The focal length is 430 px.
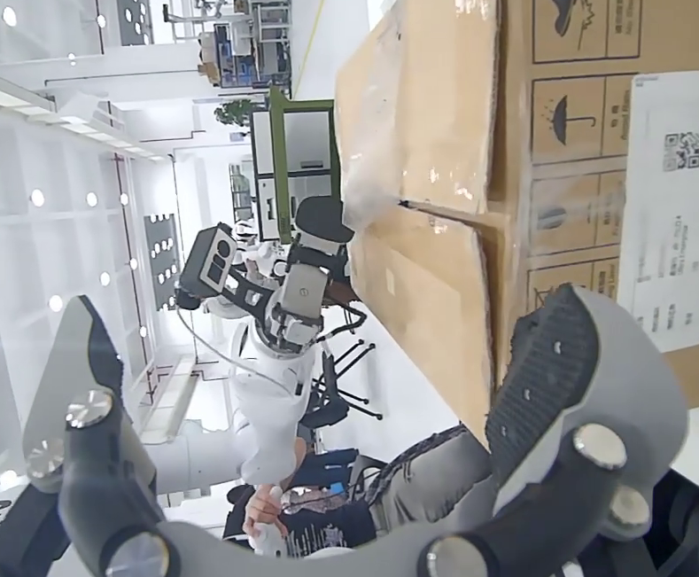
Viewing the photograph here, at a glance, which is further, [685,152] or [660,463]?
[685,152]

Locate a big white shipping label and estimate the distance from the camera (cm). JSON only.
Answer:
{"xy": [695, 207], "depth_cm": 19.6}

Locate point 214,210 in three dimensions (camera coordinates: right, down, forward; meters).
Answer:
(-2.260, -1.258, 6.790)

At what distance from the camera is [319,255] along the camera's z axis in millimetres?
412

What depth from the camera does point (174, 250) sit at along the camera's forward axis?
6953mm

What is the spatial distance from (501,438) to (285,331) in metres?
0.334

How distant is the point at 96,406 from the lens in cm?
7.9

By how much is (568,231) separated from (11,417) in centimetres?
596.0

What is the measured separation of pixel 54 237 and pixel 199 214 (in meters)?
2.141

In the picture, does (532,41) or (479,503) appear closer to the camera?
(532,41)

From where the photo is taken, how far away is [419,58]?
22.7cm

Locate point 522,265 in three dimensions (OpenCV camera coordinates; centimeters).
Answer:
(7.2, -0.9, 18.4)

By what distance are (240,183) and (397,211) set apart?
666.9cm

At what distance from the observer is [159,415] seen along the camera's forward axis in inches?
241.62

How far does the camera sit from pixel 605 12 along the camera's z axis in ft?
0.528

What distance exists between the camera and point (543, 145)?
0.171 m

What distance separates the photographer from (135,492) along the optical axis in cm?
7.0

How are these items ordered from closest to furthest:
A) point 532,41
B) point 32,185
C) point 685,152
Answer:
1. point 532,41
2. point 685,152
3. point 32,185
